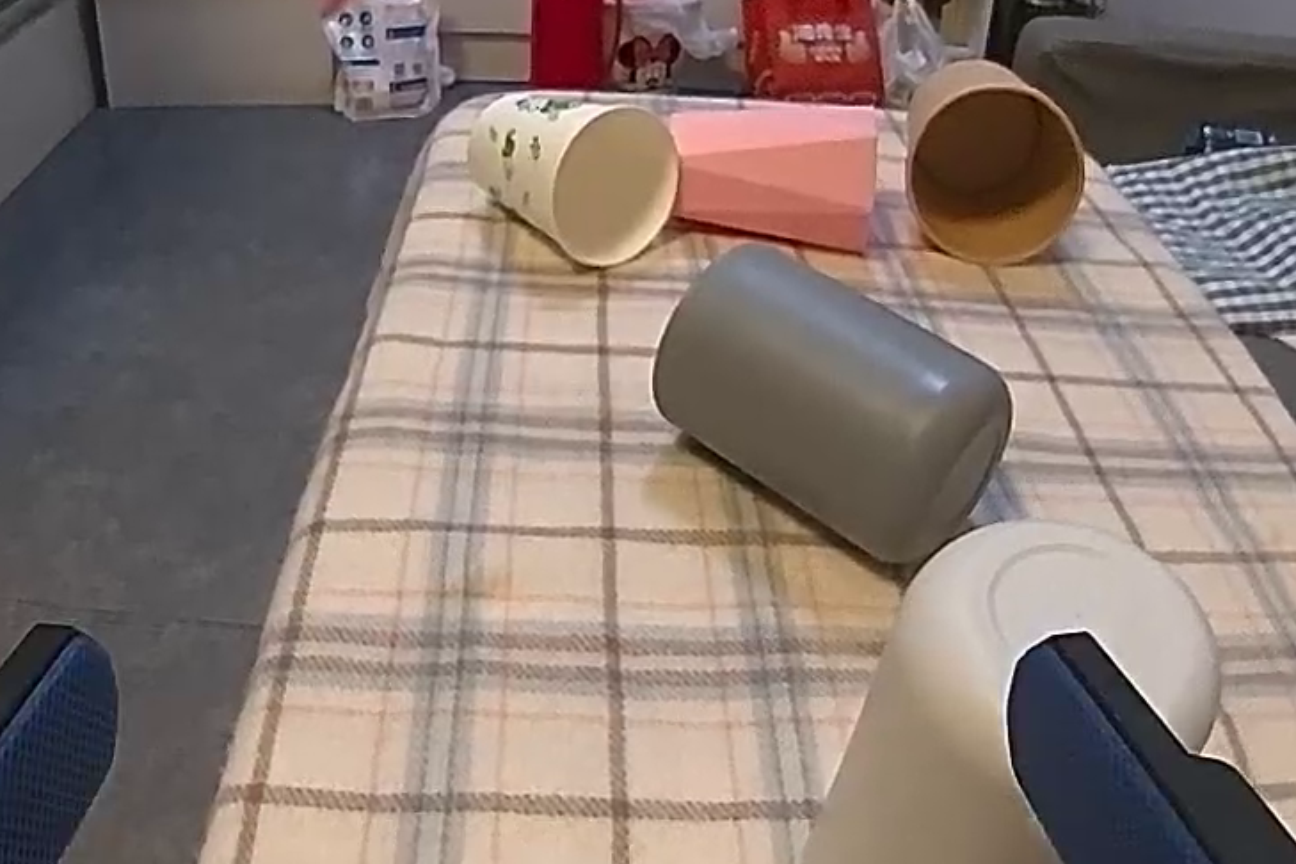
Question: Would you need to subtract from the brown cup located at column 996, row 162's x-coordinate to reach the centre's x?
Answer: yes

Question: After exchanging the positions of the grey cup located at column 832, row 402 and the pink cup located at column 779, row 175, would the camera see the pink cup located at column 779, row 175 as the more distant of the two?
Answer: no

Question: When painting this scene from back to front, would the grey cup located at column 832, row 402 be painted after the white cup located at column 946, row 790?
Answer: no

Question: A point further along the ray from the brown cup located at column 996, row 162 past the pink cup located at column 779, row 175 lies on which side of the pink cup located at column 779, row 175, right or left?
Answer: left

Question: To pan the camera from the cream cup located at column 575, row 175 toward the grey cup located at column 832, row 402, which way should it turn, left or right?
Answer: right

Question: If the cream cup located at column 575, row 175 drifted to the left in the image, would it gain clearance from the pink cup located at column 779, row 175?
Answer: yes

